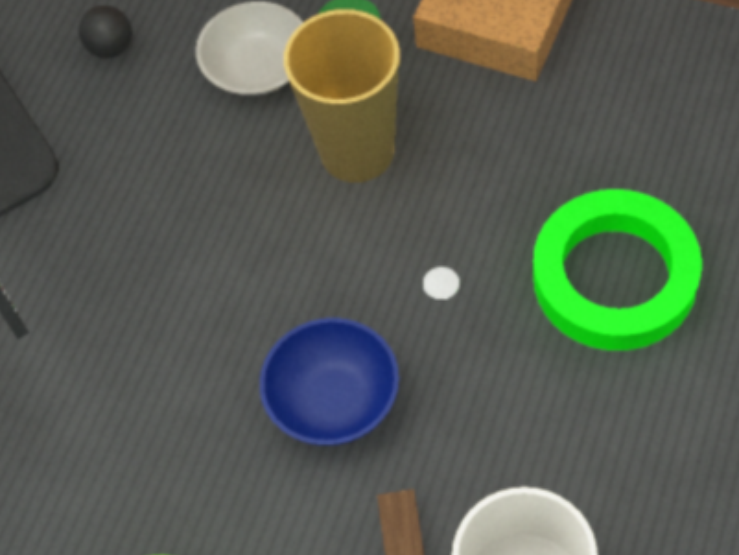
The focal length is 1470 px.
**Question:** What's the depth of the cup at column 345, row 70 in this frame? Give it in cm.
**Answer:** About 105.9 cm.

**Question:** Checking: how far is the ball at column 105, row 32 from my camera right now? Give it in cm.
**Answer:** About 112.3 cm.

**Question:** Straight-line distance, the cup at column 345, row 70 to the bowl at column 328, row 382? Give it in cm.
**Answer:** About 22.6 cm.

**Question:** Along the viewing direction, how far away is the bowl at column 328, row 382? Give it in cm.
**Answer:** About 100.0 cm.

